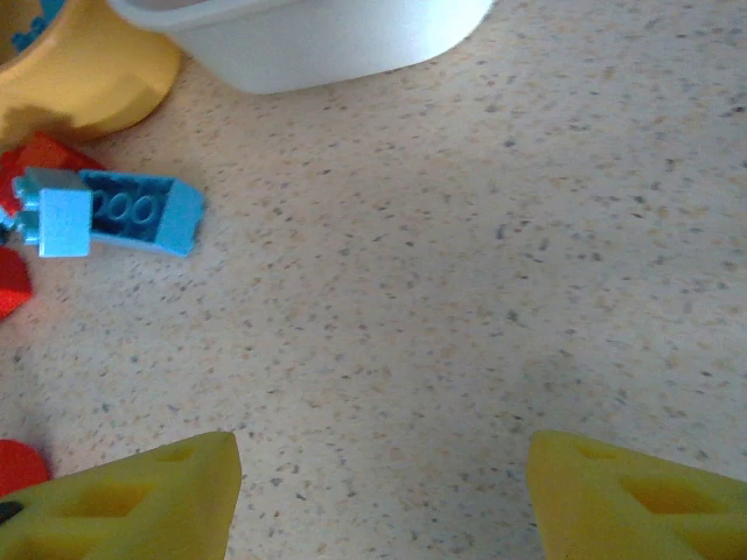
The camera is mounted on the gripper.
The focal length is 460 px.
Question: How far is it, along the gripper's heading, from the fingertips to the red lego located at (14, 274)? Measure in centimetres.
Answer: ~14.9cm

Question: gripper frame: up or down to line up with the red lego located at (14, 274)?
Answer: Down

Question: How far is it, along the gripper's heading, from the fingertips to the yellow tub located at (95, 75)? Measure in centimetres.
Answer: ~15.8cm

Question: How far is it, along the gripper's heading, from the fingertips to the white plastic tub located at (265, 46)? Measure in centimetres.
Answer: ~12.8cm

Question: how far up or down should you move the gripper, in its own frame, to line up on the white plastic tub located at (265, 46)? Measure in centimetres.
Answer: 7.7cm up

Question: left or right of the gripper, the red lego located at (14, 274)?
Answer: Left

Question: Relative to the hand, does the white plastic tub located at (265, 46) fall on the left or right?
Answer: Left

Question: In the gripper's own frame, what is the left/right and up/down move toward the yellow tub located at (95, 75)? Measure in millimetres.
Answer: 130mm left, 67mm up

